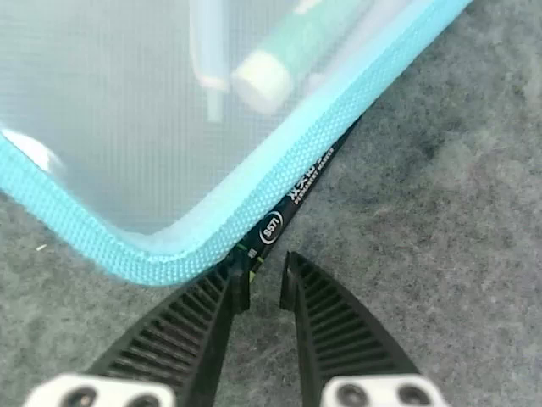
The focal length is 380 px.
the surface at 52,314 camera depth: 12.6 cm
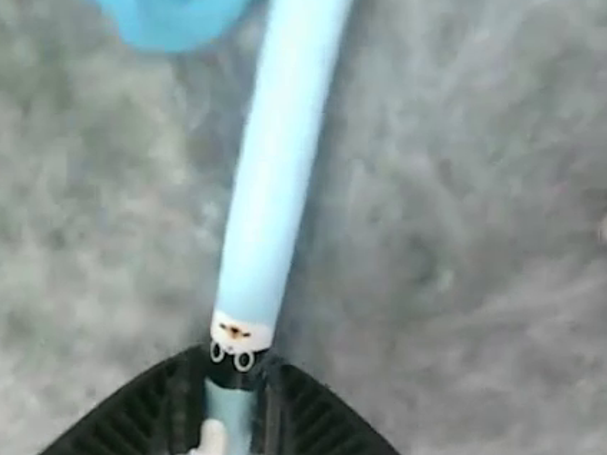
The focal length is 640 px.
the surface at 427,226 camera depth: 11.3 cm
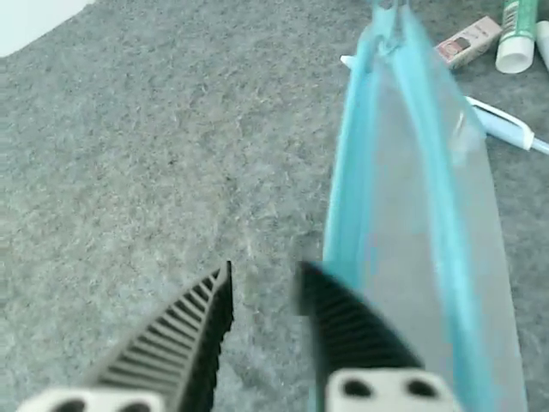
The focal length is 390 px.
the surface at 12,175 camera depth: 29.6 cm
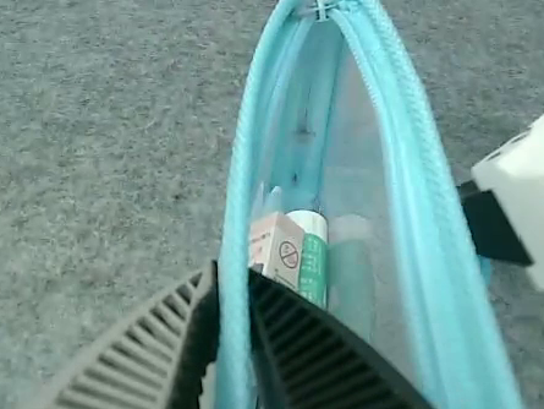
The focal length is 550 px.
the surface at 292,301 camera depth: 12.1 cm
